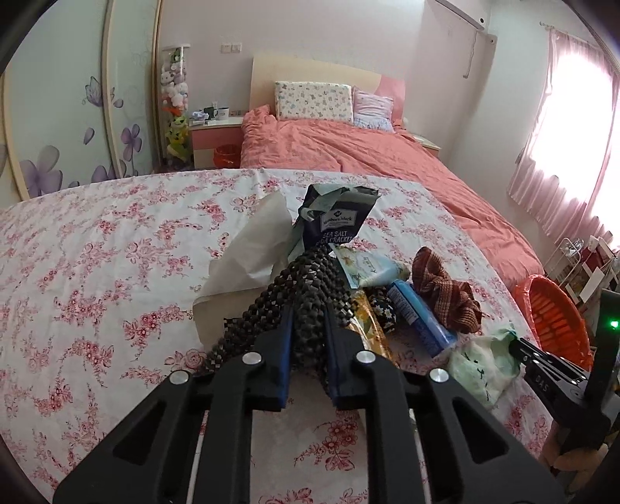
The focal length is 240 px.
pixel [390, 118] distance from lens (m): 1.98
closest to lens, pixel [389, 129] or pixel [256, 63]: pixel [256, 63]
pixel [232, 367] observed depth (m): 0.07
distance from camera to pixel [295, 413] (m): 0.14
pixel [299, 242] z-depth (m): 0.17
